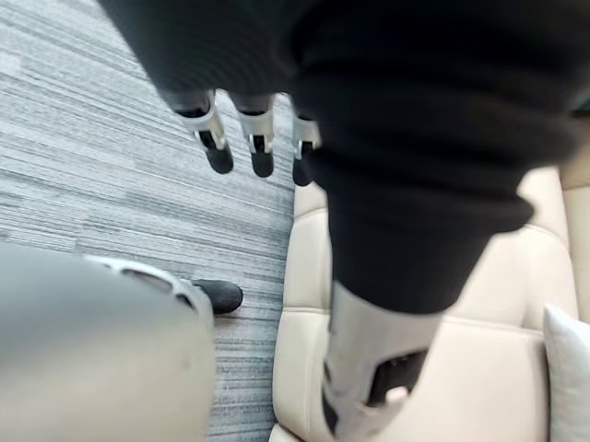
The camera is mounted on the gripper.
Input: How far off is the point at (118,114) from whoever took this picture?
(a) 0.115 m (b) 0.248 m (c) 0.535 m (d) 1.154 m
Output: c
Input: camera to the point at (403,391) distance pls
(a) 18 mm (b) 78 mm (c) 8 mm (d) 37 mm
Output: b
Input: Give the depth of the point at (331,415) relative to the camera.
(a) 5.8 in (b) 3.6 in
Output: b
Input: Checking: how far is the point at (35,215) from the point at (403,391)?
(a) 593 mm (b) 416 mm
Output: a
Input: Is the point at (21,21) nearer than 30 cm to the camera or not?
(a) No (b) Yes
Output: a
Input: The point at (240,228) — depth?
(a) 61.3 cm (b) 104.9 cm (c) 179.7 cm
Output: a
